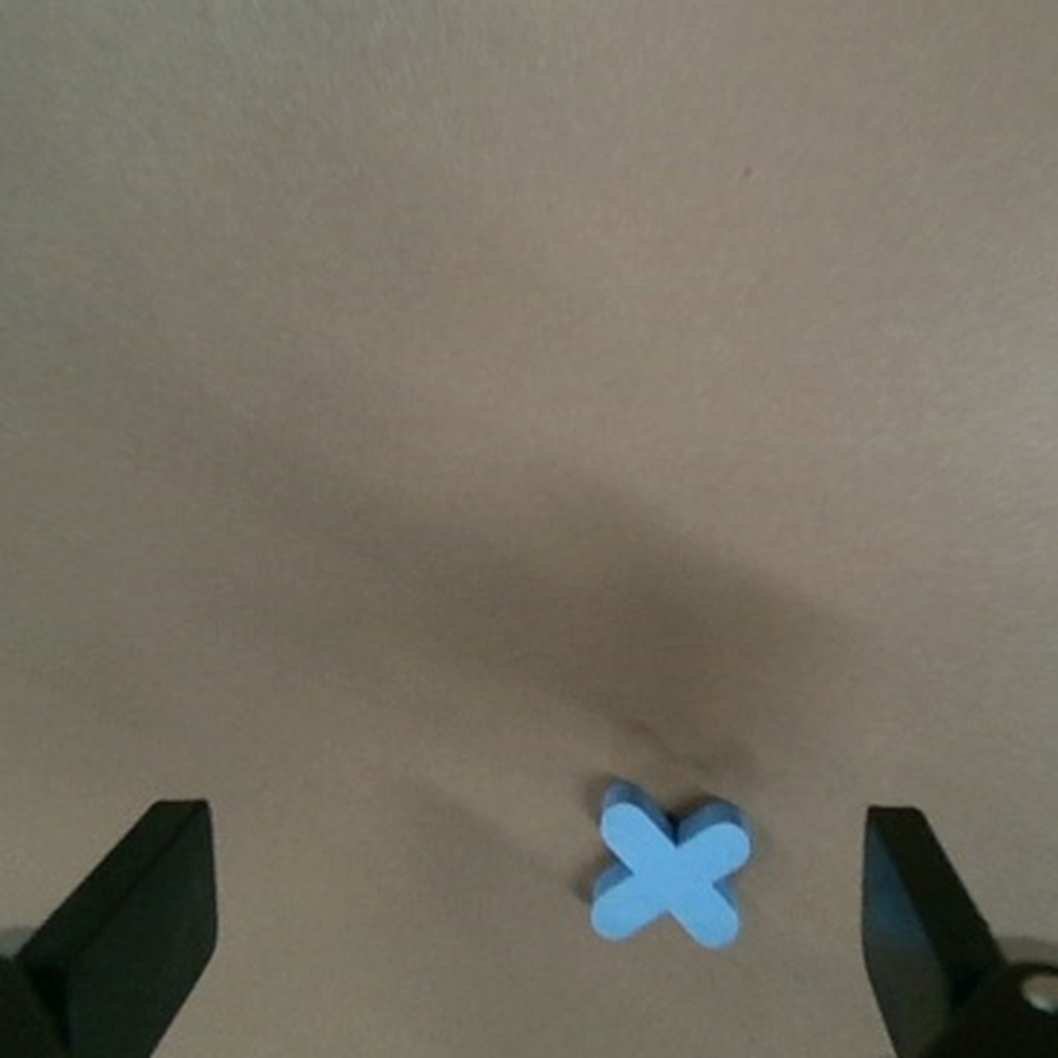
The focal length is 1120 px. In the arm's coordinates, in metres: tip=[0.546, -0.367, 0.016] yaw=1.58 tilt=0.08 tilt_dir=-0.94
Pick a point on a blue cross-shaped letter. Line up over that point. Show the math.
Blue cross-shaped letter: at (673, 872)
Going straight down, the gripper lands at: (555, 805)
Gap right in the picture ≈ 0.019 m
Gap up in the picture ≈ -0.008 m
Picture right, in the arm's axes = (cos(yaw), sin(yaw)) = (cos(1.58), sin(1.58)) = (-0.009, 1.000)
Picture up, in the arm's axes = (-sin(yaw), cos(yaw)) = (-1.000, -0.009)
Move = gap right × picture right + gap up × picture up = 0.019 × (-0.009, 1.000) + (-0.008) × (-1.000, -0.009) = (0.008, 0.019) m
Target = tip + move = (0.546, -0.367) + (0.008, 0.019) = (0.554, -0.348) m
Length of the move = √(0.008² + 0.019²) = 0.021 m
Lined up already (within 0.02 m)? 0.021 ≥ 0.02, so no
